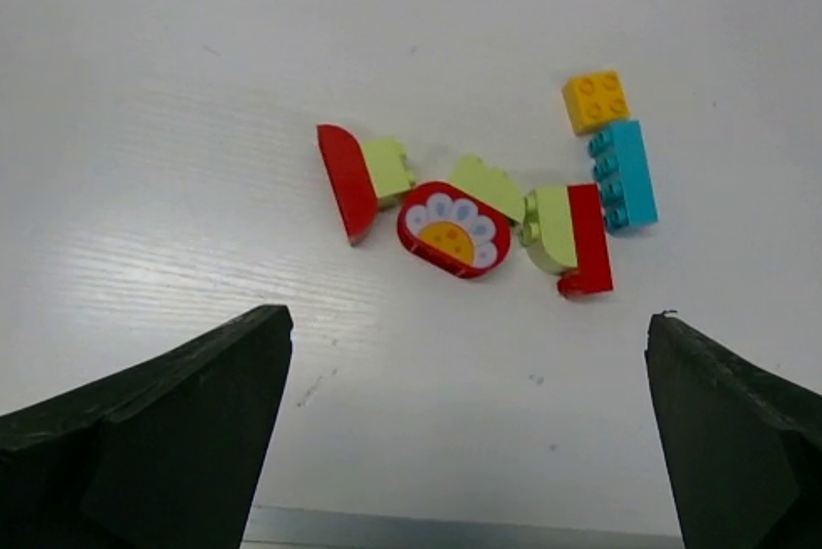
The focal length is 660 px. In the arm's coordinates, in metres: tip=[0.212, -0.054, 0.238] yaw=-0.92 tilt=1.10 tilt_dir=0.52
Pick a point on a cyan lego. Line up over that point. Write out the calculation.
Cyan lego: pixel (619, 172)
Spot straight below the gripper: (379, 361)
Offset right in the image ≈ 0.133 m
Offset up in the image ≈ 0.110 m
Image right, in the arm's axes = (cos(yaw), sin(yaw)) = (cos(-0.92), sin(-0.92)) = (0.606, -0.796)
Image up, in the arm's axes = (-sin(yaw), cos(yaw)) = (0.796, 0.606)
Move = offset right × image right + offset up × image up = 0.133 × (0.606, -0.796) + 0.110 × (0.796, 0.606) = (0.168, -0.039) m
New position = tip + move = (0.212, -0.054) + (0.168, -0.039) = (0.380, -0.093) m
Length of the move = √(0.168² + (-0.039)²) = 0.172 m
Lined up before the move (within 0.02 m)? 0.172 ≥ 0.02, so no
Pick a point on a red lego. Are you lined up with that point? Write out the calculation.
Red lego: pixel (589, 279)
Spot straight below the gripper: (379, 361)
Offset right in the image ≈ 0.113 m
Offset up in the image ≈ 0.046 m
Image right, in the arm's axes = (cos(yaw), sin(yaw)) = (cos(-0.92), sin(-0.92)) = (0.606, -0.796)
Image up, in the arm's axes = (-sin(yaw), cos(yaw)) = (0.796, 0.606)
Move = offset right × image right + offset up × image up = 0.113 × (0.606, -0.796) + 0.046 × (0.796, 0.606) = (0.105, -0.062) m
New position = tip + move = (0.212, -0.054) + (0.105, -0.062) = (0.317, -0.116) m
Length of the move = √(0.105² + (-0.062)²) = 0.122 m
Lined up (within 0.02 m)? 0.122 ≥ 0.02, so no
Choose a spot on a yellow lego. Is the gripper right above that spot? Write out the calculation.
Yellow lego: pixel (594, 96)
Spot straight below the gripper: (379, 361)
Offset right in the image ≈ 0.123 m
Offset up in the image ≈ 0.162 m
Image right, in the arm's axes = (cos(yaw), sin(yaw)) = (cos(-0.92), sin(-0.92)) = (0.606, -0.796)
Image up, in the arm's axes = (-sin(yaw), cos(yaw)) = (0.796, 0.606)
Move = offset right × image right + offset up × image up = 0.123 × (0.606, -0.796) + 0.162 × (0.796, 0.606) = (0.203, 0.000) m
New position = tip + move = (0.212, -0.054) + (0.203, 0.000) = (0.415, -0.054) m
Length of the move = √(0.203² + 0.000²) = 0.203 m
Lined up (within 0.02 m)? 0.203 ≥ 0.02, so no
